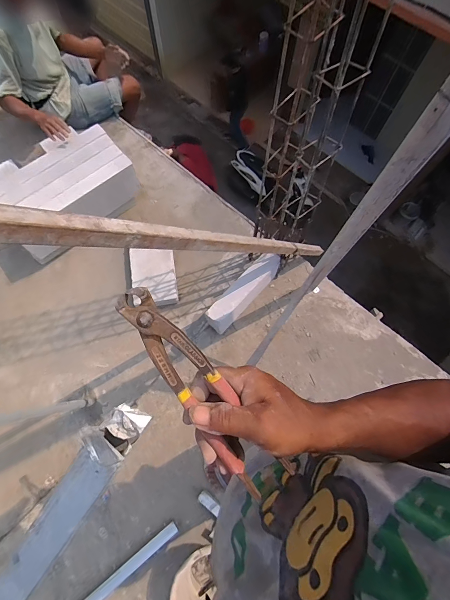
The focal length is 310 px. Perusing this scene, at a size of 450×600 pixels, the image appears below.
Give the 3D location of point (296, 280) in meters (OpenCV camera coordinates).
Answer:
(0.347, -0.093, 1.488)

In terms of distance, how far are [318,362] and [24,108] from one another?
1.839 m

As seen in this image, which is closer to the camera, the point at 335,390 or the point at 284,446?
the point at 284,446

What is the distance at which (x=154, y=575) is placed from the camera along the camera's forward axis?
44.14 inches

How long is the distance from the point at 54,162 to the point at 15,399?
1.119 meters

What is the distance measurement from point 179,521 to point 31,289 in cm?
122.2

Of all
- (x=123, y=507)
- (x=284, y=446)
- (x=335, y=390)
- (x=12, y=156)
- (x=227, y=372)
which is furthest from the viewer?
(x=12, y=156)

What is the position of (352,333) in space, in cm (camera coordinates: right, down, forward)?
(58.9, 15.5, 141.2)

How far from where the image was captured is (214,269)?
1.584 m

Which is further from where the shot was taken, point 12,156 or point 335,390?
point 12,156

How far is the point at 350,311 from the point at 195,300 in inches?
29.58

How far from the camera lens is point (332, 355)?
4.513 feet

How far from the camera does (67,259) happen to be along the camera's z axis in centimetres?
156.6

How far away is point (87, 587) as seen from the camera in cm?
112.6

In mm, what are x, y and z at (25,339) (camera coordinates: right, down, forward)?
(-953, 191, 1468)

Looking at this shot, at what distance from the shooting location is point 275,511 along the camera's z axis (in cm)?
32.4

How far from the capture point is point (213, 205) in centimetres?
171.1

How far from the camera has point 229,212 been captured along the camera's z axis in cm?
169.5

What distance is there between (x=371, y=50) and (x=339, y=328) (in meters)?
1.026

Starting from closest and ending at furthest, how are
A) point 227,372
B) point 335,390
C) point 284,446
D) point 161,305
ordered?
point 284,446 → point 227,372 → point 335,390 → point 161,305

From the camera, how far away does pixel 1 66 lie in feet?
4.559

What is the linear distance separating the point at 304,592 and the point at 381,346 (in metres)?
1.338
